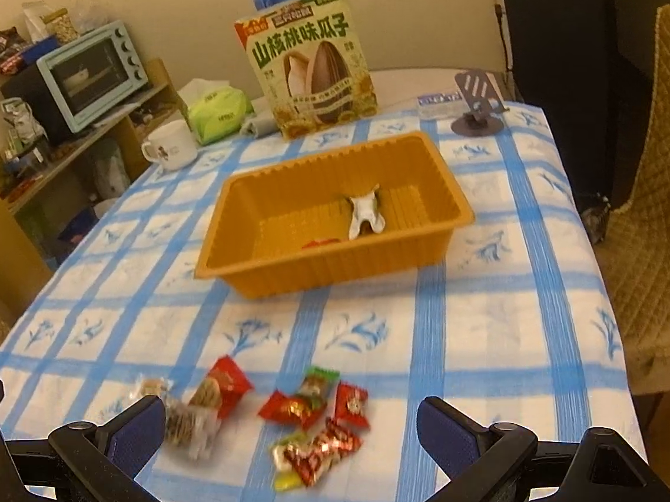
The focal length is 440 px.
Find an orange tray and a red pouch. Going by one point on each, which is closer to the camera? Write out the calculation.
Orange tray: at (274, 209), depth: about 58.3 cm
Red pouch: at (350, 398), depth: about 33.2 cm
Comparison: 33.2 < 58.3
Answer: red pouch
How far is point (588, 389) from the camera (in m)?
0.280
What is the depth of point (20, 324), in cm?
61.6
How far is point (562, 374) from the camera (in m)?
0.299
